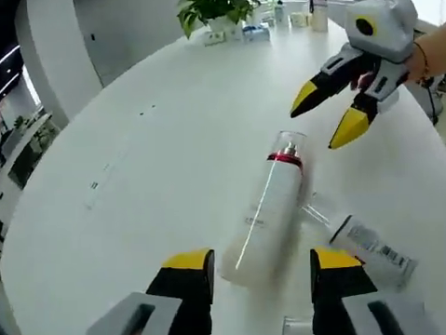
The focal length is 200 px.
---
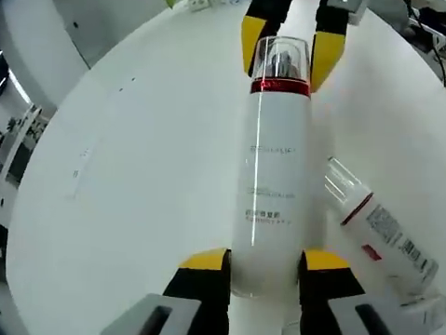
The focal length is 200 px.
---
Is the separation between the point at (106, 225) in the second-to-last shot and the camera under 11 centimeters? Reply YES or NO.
NO.
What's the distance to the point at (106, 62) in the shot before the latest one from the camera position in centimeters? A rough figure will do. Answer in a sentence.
The point at (106, 62) in the shot before the latest one appears at a camera distance of 230 centimeters.
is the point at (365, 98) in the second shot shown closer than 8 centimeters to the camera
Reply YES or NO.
NO.
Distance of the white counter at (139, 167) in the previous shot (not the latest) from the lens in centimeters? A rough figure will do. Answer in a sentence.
Relative to the camera, the white counter at (139, 167) in the previous shot (not the latest) sits at a depth of 30 centimeters.
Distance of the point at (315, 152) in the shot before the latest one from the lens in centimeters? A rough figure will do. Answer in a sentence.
The camera's distance to the point at (315, 152) in the shot before the latest one comes out to 23 centimeters.
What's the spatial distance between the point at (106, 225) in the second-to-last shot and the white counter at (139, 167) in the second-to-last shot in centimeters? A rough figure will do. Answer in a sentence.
The real-world distance between the point at (106, 225) in the second-to-last shot and the white counter at (139, 167) in the second-to-last shot is approximately 11 centimeters.
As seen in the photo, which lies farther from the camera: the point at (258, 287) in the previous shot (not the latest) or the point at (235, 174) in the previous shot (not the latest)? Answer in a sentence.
Of the point at (258, 287) in the previous shot (not the latest) and the point at (235, 174) in the previous shot (not the latest), the more remote from the camera is the point at (235, 174) in the previous shot (not the latest).
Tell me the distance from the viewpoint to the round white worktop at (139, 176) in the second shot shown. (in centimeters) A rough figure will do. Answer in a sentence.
The distance between the lens and the round white worktop at (139, 176) in the second shot shown is 22 centimeters.
